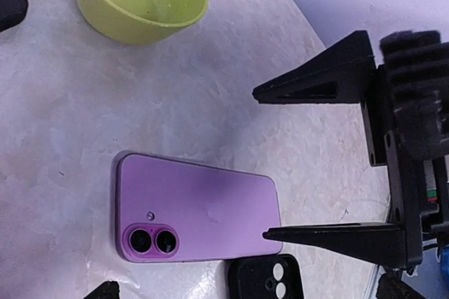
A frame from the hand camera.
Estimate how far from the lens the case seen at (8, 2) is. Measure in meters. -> 0.144 meters.
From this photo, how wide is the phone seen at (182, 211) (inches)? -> 2.8 inches.
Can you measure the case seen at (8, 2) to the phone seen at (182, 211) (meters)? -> 0.196 meters.
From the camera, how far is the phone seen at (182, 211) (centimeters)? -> 20.4 centimeters.
